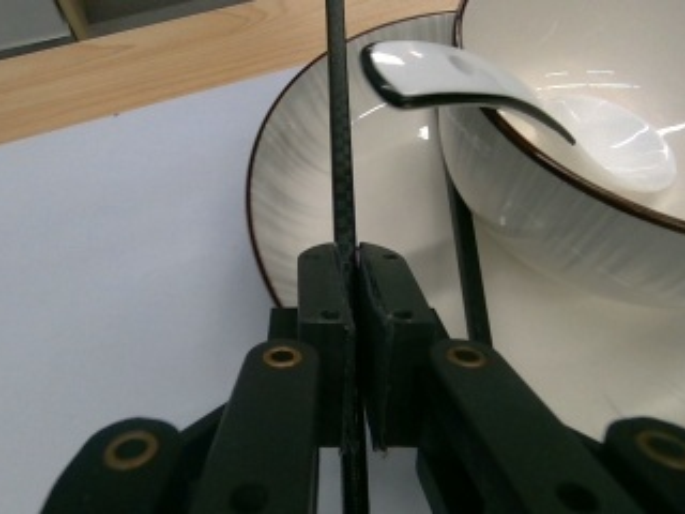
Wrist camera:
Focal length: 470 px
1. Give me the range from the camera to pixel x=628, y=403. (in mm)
139 millimetres
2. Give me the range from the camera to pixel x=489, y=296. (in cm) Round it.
16 centimetres
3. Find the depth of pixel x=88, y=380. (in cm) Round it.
14 centimetres
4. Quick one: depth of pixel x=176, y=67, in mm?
252 millimetres
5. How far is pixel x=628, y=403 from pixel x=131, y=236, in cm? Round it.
17 centimetres
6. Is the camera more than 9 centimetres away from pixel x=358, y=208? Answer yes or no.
yes
